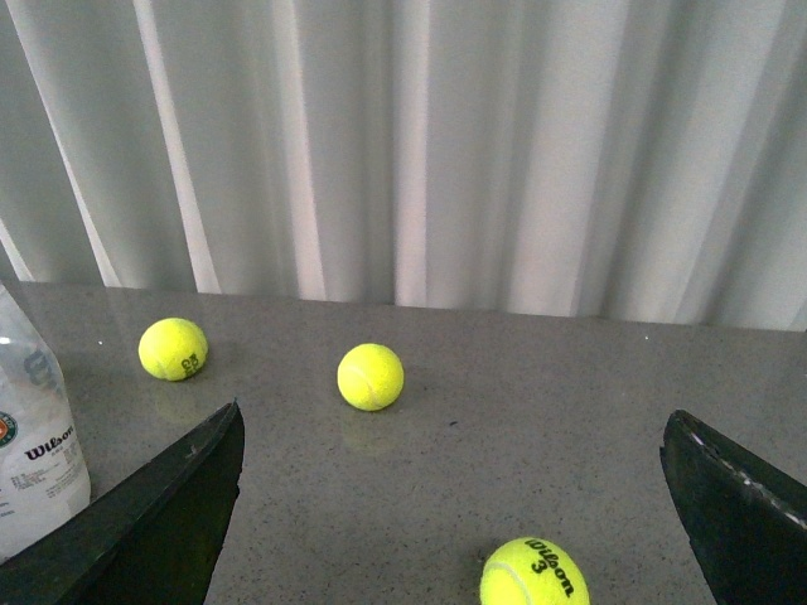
Q1. How far in front of the tool tip does the ball near (532, 574) sit along the gripper's pointing direction, ignoring sideways offset?
[1] 10 cm
[2] 5 cm
A1. [1]

Q2. How far in front of the tool tip does the tennis can near (32, 441) sit along the gripper's pointing direction, ignoring sideways offset?
[1] 28 cm
[2] 76 cm
[3] 46 cm
[4] 17 cm
A2. [4]

Q3. What's the horizontal offset of the tennis can near (32, 441) from the tool tip in this view?
[1] 26 cm left
[2] 26 cm right
A3. [1]

